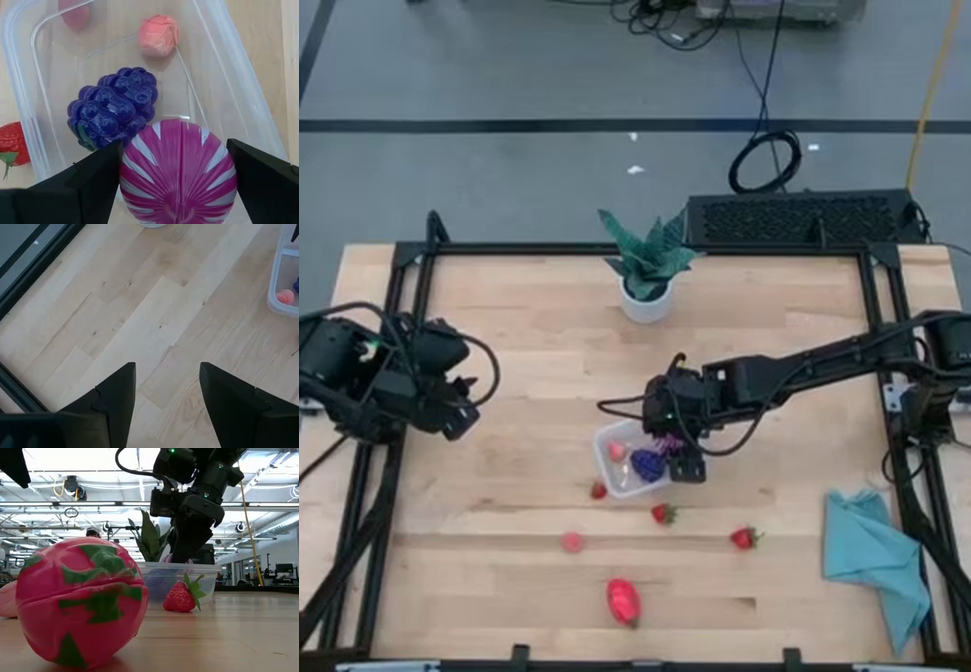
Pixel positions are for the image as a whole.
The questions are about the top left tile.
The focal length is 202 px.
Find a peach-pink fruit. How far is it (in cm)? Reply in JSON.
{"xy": [158, 35], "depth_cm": 13.2}
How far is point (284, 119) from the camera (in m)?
0.150
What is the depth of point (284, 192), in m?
0.064
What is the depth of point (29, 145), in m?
0.103
